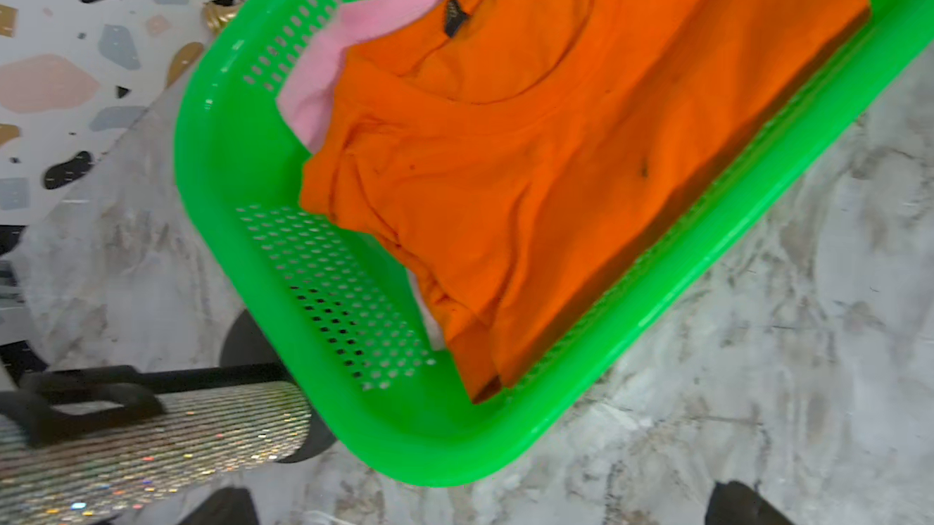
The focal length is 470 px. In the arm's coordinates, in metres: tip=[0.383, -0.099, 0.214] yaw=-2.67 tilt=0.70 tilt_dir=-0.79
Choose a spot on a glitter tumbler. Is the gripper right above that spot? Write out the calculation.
Glitter tumbler: pixel (71, 461)
Where the gripper would land: (549, 416)
Error right in the image: about -0.139 m
Error up in the image: about -0.003 m
Image right, in the arm's axes = (cos(yaw), sin(yaw)) = (cos(-2.67), sin(-2.67)) = (-0.891, -0.454)
Image up, in the arm's axes = (-sin(yaw), cos(yaw)) = (0.454, -0.891)
Move = error right * image right + error up * image up = -0.139 * (-0.891, -0.454) + (-0.003) * (0.454, -0.891) = (0.122, 0.066) m
Target = tip + move = (0.383, -0.099) + (0.122, 0.066) = (0.505, -0.033) m
Length of the move = sqrt(0.122^2 + 0.066^2) = 0.139 m
Lined up (within 0.02 m)? 0.139 >= 0.02, so no
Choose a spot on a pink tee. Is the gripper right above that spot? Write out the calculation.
Pink tee: pixel (328, 65)
Where the gripper would land: (549, 416)
Error right in the image: about -0.130 m
Error up in the image: about 0.181 m
Image right, in the arm's axes = (cos(yaw), sin(yaw)) = (cos(-2.67), sin(-2.67)) = (-0.891, -0.454)
Image up, in the arm's axes = (-sin(yaw), cos(yaw)) = (0.454, -0.891)
Move = error right * image right + error up * image up = -0.130 * (-0.891, -0.454) + 0.181 * (0.454, -0.891) = (0.198, -0.102) m
Target = tip + move = (0.383, -0.099) + (0.198, -0.102) = (0.581, -0.201) m
Length of the move = sqrt(0.198^2 + (-0.102)^2) = 0.223 m
Lined up (within 0.02 m)? 0.223 >= 0.02, so no
